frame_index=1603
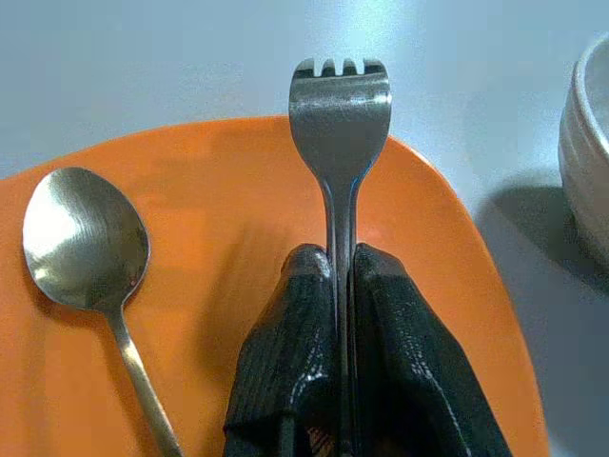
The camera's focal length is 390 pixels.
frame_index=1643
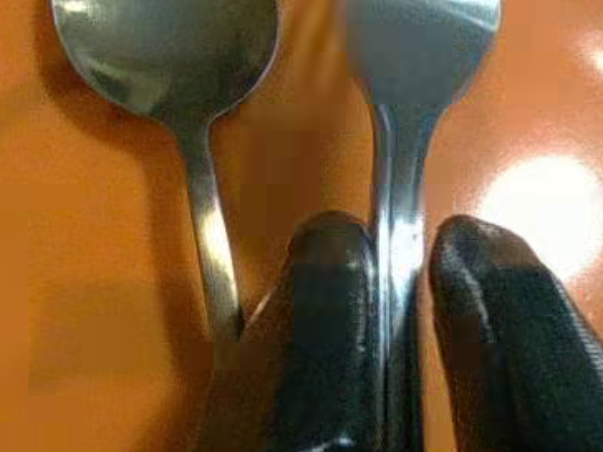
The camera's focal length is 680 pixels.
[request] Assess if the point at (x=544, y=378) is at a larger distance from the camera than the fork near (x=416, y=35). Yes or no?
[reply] no
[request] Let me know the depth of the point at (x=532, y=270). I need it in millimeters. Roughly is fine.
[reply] about 77 millimetres
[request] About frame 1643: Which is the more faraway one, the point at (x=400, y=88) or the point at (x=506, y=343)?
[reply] the point at (x=400, y=88)
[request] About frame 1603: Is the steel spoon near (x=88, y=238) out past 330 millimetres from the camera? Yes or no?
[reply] no
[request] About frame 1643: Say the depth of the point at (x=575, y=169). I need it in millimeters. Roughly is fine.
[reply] about 121 millimetres
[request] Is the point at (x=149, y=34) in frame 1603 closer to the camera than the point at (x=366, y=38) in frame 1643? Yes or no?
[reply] no
